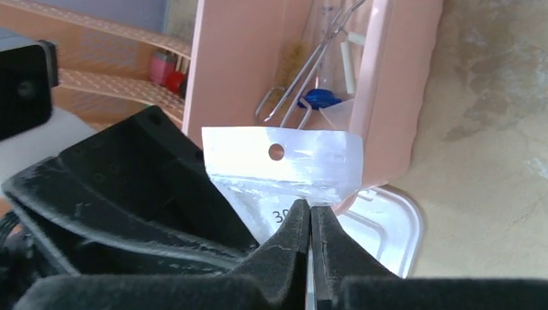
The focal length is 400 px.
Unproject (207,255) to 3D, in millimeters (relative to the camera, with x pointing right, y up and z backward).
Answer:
(-26, -40, -160)

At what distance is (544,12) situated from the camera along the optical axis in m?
0.311

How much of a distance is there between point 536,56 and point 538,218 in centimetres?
13.8

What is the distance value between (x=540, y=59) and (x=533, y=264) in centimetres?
17.5

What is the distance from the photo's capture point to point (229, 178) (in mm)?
147

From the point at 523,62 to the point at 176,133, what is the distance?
292 millimetres

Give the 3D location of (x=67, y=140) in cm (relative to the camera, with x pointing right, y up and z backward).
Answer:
(-9.9, 0.7, -20.3)

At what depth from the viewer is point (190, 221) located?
0.216 meters

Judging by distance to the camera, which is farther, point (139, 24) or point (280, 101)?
point (139, 24)

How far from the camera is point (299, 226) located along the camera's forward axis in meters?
0.111

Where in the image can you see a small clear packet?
(285, 159)

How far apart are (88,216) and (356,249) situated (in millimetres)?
118

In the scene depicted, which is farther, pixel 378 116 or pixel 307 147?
pixel 378 116

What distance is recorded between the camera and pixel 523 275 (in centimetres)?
32.1

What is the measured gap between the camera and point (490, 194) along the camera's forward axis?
0.341 meters

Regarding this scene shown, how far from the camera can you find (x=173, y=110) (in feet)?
1.966

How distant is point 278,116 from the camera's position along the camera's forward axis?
47.2 centimetres

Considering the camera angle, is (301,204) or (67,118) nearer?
(301,204)
